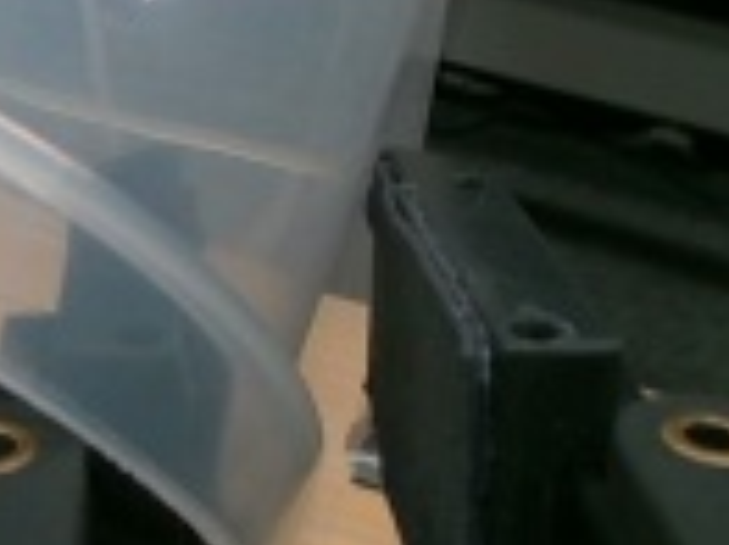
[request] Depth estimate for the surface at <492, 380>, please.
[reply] approximately 73 millimetres
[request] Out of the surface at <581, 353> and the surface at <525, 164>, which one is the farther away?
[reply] the surface at <525, 164>
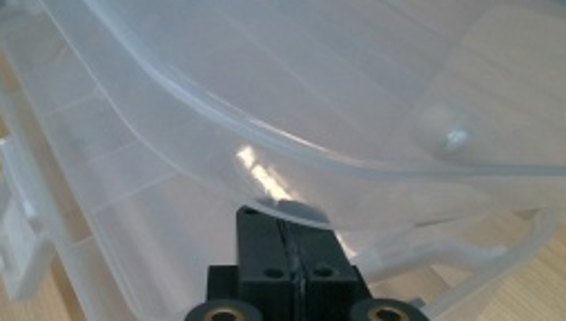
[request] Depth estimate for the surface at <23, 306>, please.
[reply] approximately 278 millimetres
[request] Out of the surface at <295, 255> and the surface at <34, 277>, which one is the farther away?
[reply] the surface at <34, 277>
